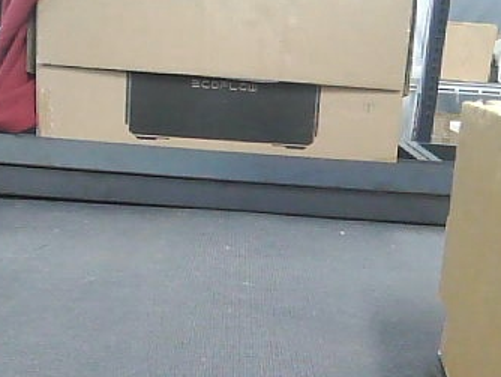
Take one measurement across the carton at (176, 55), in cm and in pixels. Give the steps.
True size ≈ 45.8 cm
Edge pixels: (37, 46), (406, 71)
Apparent size = √((406 − 37)² + (71 − 46)²) = 370 px
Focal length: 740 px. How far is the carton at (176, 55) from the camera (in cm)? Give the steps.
Distance = focal length × true size / apparent size = 740 × 45.8 / 370 = 91.6 cm
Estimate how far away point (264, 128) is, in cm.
94.8
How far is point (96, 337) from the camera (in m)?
0.571
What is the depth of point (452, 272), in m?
0.520
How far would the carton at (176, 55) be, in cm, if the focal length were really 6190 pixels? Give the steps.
Distance = focal length × true size / apparent size = 6190 × 45.8 / 370 = 766.2 cm
